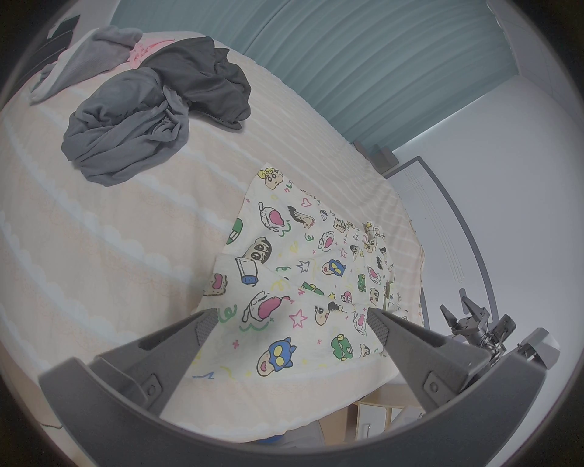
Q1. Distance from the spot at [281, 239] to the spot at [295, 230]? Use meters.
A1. ~0.044 m

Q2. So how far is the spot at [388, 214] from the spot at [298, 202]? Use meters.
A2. ~0.661 m

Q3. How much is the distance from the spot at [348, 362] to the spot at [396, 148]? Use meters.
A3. ~2.001 m

